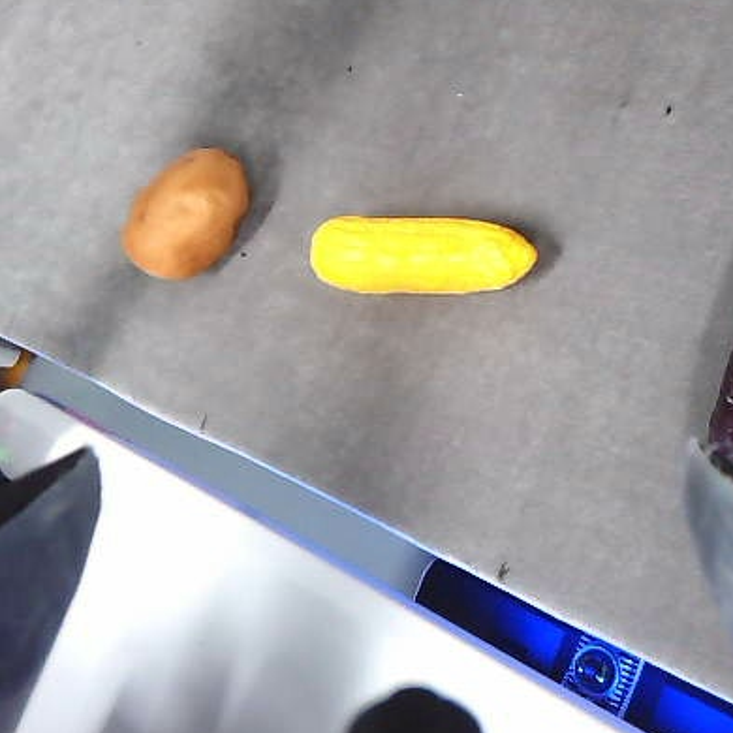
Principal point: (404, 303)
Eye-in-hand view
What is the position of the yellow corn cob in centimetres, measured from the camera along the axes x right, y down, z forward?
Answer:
-2.3, -2.7, 46.2
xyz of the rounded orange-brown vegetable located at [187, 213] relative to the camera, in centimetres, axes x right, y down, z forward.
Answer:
-13.5, -5.6, 52.6
